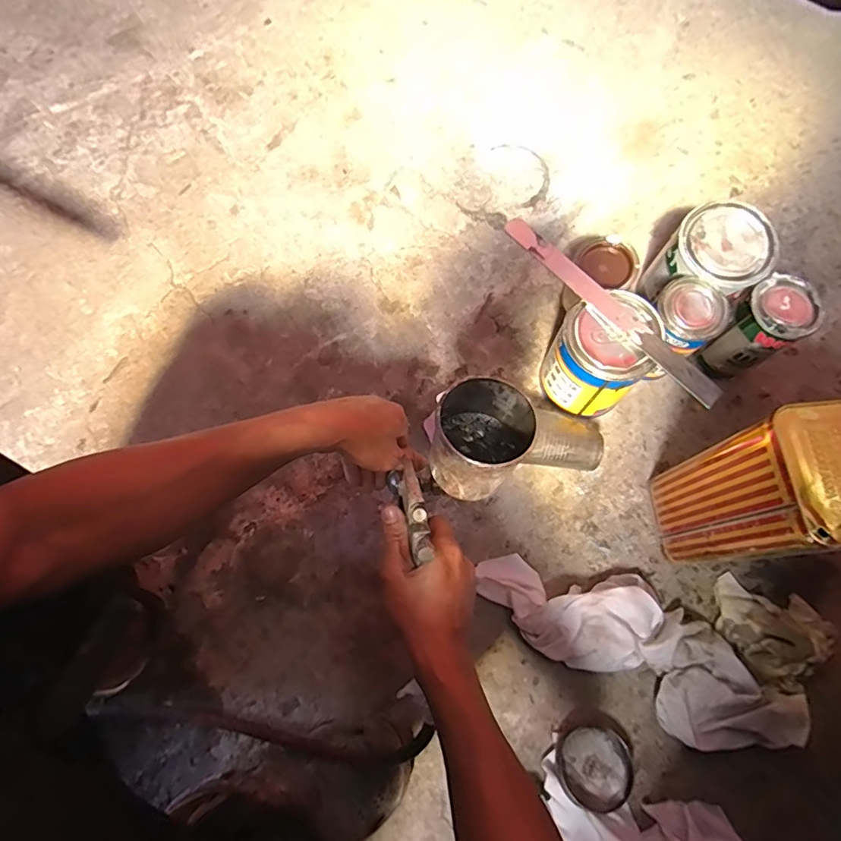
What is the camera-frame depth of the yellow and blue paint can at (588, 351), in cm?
60.3
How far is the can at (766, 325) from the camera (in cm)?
60.0
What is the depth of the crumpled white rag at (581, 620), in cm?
56.7
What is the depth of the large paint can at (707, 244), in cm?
62.1
